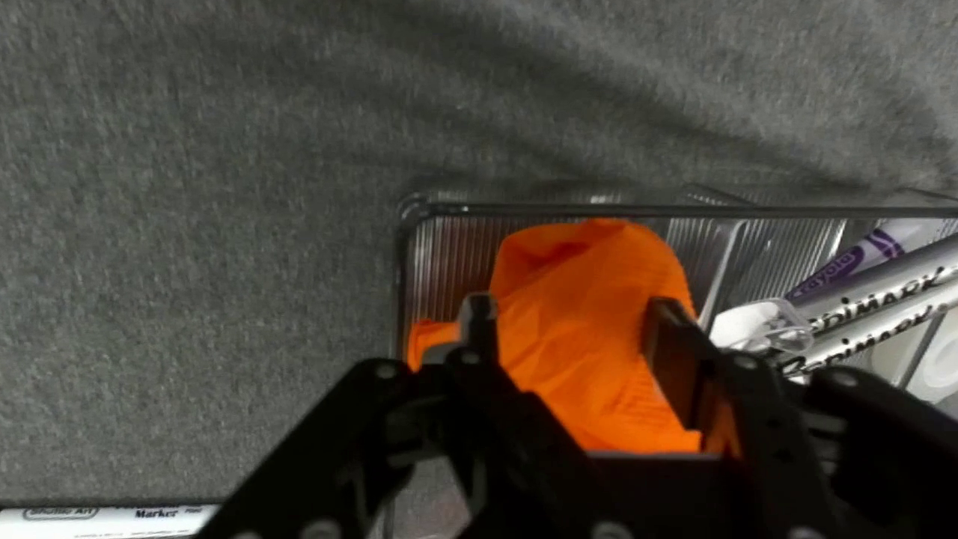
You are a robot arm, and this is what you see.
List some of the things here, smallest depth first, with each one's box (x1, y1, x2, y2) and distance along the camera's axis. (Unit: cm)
1. orange cloth: [408, 219, 700, 453]; 16.8 cm
2. silver paint marker: [793, 234, 958, 333]; 20.1 cm
3. silver paint marker: [778, 279, 958, 377]; 20.9 cm
4. purple crayola marker: [784, 219, 942, 301]; 21.0 cm
5. clear plastic tray: [387, 180, 958, 539]; 23.6 cm

